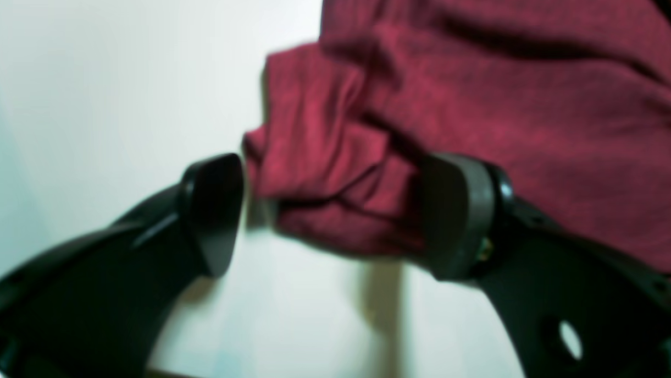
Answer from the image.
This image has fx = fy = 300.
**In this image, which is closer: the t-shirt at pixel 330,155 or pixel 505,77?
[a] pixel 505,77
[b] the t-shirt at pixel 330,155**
b

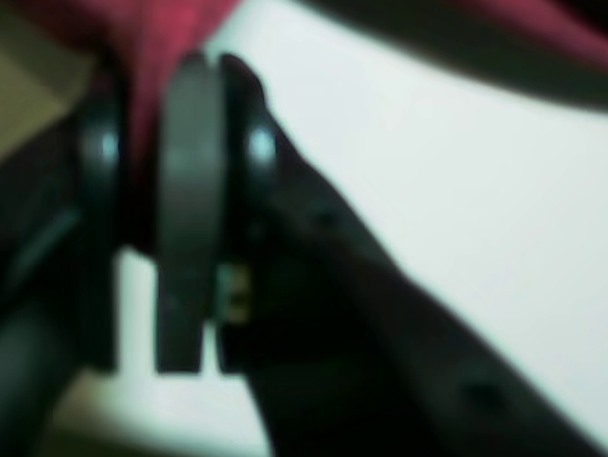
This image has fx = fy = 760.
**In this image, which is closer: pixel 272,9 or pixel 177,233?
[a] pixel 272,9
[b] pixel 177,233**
b

